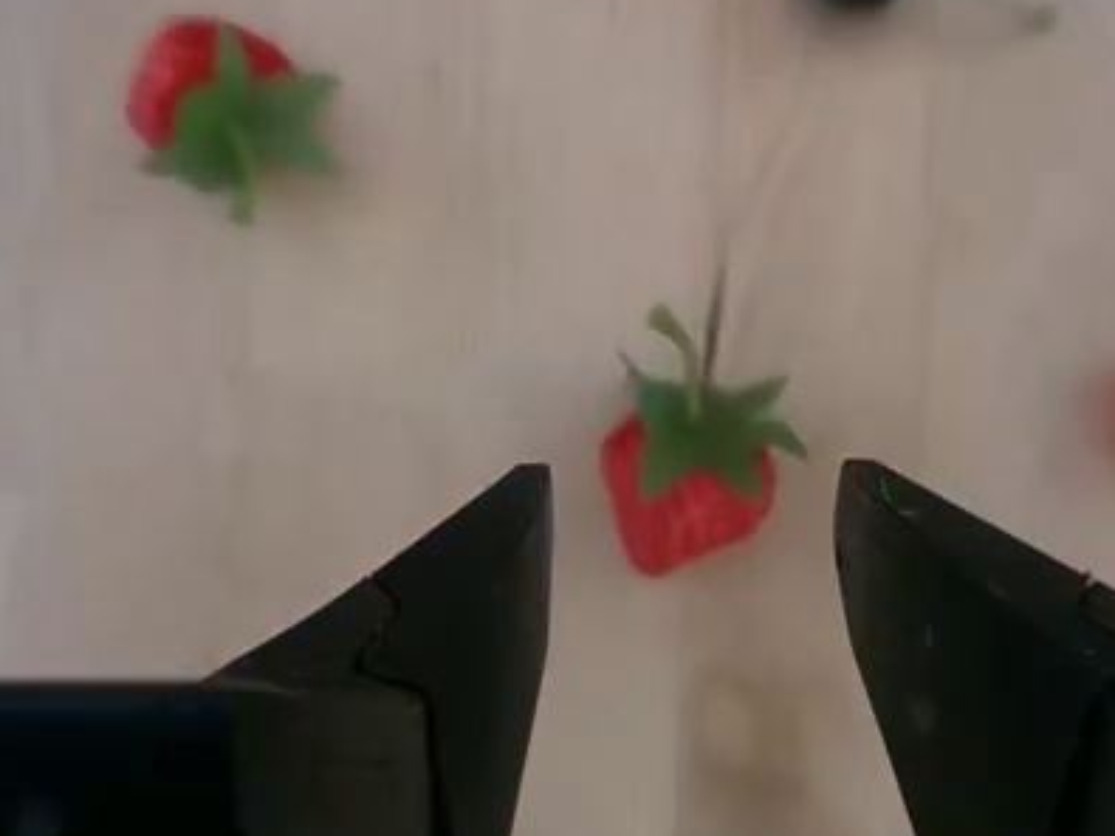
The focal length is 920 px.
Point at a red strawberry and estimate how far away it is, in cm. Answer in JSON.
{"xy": [227, 105], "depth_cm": 17.1}
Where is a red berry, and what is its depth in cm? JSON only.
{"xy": [704, 515], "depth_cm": 15.8}
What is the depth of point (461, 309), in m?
0.19
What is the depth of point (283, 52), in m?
0.20
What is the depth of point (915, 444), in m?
0.18
